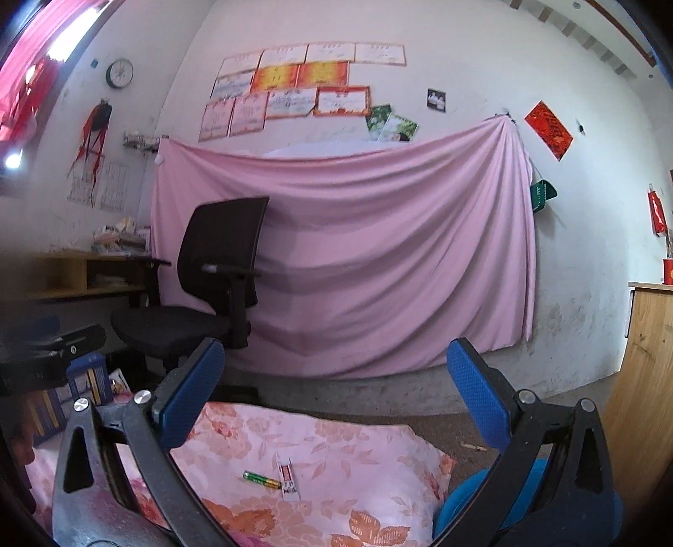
The segment joining the green battery at (262, 479) and the small white wrapper at (288, 482) has a length of 29 millimeters.
The range from the camera to the green battery at (262, 479) is 198 millimeters.
The pink floral cloth at (337, 471) appears at a camera distance of 220 millimeters.
Of the small white wrapper at (288, 482) and point (491, 141), the lower depth value goes to the small white wrapper at (288, 482).
Relative to the camera, point (335, 439) sits at a depth of 281 millimeters.
